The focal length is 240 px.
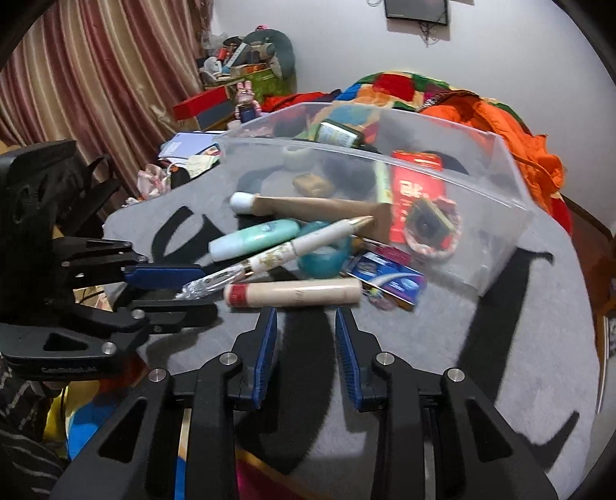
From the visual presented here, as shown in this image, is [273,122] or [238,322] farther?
[273,122]

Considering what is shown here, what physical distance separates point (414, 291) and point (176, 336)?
15.6 cm

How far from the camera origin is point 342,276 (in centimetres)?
15.6

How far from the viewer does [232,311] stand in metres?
0.15

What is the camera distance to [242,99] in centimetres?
100.7

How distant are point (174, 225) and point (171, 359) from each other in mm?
153

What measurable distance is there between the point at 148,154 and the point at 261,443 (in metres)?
2.02

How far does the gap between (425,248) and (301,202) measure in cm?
9.6

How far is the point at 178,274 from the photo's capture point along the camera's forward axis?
148 millimetres

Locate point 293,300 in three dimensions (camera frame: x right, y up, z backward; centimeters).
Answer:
(-0.5, -2.7, -13.7)

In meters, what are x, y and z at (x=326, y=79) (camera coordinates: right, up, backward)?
(0.182, 1.366, -1.478)

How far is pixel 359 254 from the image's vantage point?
16.2 centimetres

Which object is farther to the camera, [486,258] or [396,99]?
[396,99]

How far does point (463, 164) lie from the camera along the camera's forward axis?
21.2 cm

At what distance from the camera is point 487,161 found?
190 millimetres

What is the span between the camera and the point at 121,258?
12.9 centimetres

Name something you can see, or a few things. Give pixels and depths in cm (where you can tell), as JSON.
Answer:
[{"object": "red packet", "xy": [416, 189], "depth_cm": 12.3}, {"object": "braided ring", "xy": [433, 231]}, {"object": "dark green bottle", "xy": [339, 134], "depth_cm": 24.9}]
